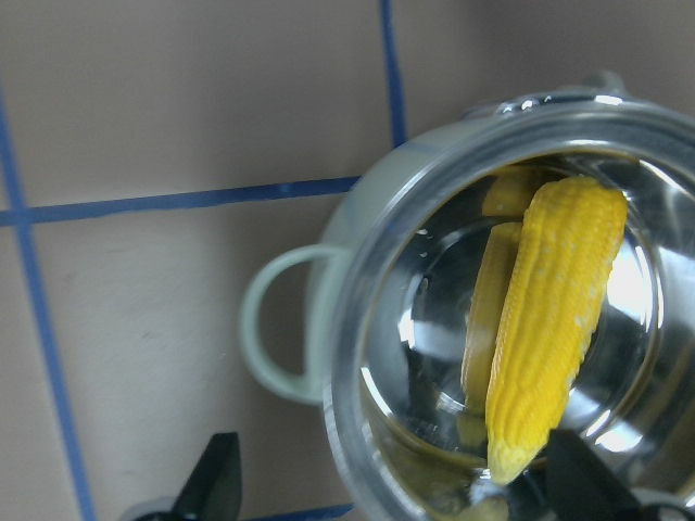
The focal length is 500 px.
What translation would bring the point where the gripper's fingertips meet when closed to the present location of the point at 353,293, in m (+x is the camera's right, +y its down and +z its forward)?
(-0.011, -0.043, 0.061)

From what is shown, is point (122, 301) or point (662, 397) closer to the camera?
point (662, 397)

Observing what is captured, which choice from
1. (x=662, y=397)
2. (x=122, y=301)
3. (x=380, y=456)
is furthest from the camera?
(x=122, y=301)

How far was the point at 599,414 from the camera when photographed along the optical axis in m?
0.324

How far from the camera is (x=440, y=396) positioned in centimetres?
33.0

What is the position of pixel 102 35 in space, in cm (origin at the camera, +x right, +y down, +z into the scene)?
(-15.5, -14.0, 31.1)

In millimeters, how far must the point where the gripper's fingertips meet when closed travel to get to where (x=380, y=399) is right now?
171

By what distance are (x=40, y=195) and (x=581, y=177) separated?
33.1cm

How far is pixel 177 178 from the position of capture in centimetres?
33.0

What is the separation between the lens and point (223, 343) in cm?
35.2

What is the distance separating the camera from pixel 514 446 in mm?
279

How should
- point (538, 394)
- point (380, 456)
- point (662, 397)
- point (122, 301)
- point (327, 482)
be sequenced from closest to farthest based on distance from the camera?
1. point (380, 456)
2. point (538, 394)
3. point (662, 397)
4. point (122, 301)
5. point (327, 482)

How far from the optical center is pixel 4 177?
1.045ft

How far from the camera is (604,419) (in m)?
0.322

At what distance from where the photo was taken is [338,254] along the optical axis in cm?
23.8

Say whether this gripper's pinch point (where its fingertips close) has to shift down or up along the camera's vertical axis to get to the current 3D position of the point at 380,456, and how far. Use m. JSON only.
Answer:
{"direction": "down", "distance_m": 0.038}

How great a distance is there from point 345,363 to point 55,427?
247 millimetres

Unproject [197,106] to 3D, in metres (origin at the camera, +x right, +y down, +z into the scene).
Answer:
(-0.100, -0.099, 0.324)

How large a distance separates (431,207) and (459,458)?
17.1 cm

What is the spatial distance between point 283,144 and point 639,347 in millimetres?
266

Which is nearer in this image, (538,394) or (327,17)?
(538,394)

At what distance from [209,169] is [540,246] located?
8.32 inches

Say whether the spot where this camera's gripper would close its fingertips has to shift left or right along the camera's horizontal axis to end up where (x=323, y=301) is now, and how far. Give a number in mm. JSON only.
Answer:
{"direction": "left", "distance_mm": 26}

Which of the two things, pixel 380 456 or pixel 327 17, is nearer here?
pixel 380 456

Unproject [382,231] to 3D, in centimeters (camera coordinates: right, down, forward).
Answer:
(1.3, -1.2, 21.6)

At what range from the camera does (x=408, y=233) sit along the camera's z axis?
0.722 feet

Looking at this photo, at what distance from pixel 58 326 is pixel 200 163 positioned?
147 millimetres
